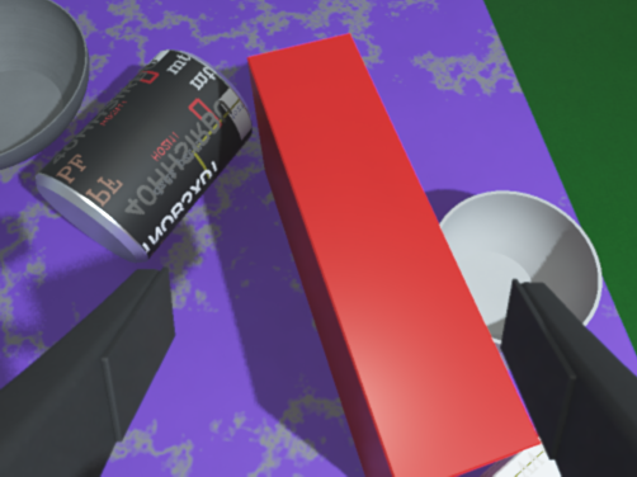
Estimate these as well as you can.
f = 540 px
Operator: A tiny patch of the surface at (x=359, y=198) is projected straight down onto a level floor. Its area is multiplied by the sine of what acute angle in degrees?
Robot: 90
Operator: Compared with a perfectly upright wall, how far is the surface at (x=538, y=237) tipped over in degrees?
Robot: 24
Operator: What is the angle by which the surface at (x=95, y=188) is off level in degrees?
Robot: 18
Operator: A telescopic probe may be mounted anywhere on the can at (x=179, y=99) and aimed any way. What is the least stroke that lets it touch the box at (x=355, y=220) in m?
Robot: 0.010
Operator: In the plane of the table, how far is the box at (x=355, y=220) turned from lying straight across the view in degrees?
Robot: 72
